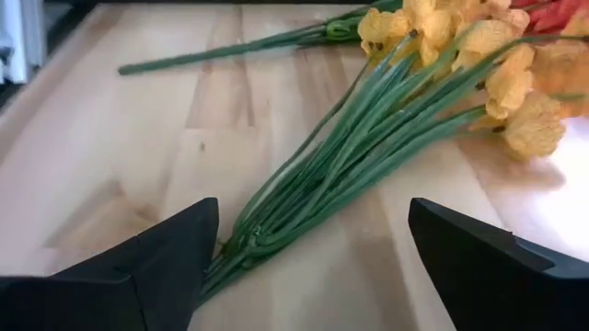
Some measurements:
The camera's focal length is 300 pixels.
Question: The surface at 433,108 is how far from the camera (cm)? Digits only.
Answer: 13.0

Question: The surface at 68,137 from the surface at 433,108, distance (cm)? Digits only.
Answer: 17.2

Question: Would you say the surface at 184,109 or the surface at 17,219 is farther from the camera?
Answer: surface at 184,109

